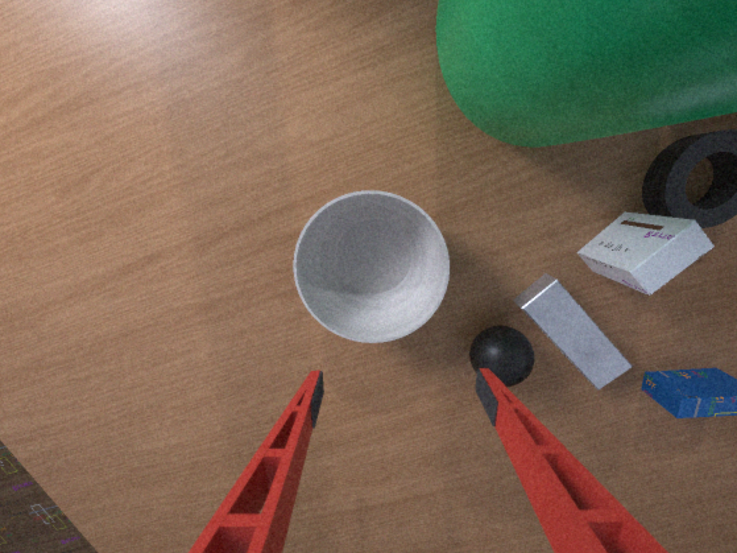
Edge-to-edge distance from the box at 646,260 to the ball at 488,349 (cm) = 6
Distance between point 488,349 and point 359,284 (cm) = 10
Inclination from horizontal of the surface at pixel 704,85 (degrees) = 90
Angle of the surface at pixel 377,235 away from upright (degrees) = 90
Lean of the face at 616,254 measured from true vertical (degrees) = 0
